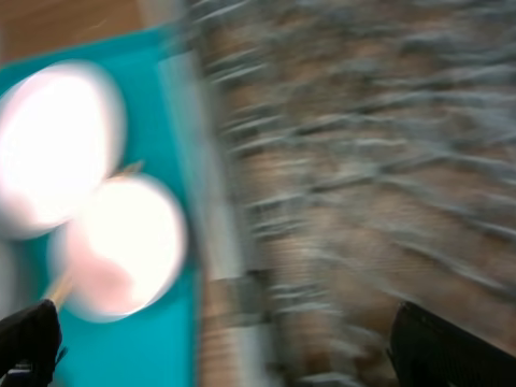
Query: What is the forward (approach-axis) distance from the jaw tips to the teal tray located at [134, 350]? In mm, please.
Result: about 166 mm
Query: Is the teal tray positioned to the left or right of the gripper in this frame?
Result: left
Query: Give the up/down error between the gripper's forward axis and the teal tray, measured in the wrist camera view. In mm, please.
Result: down 205 mm
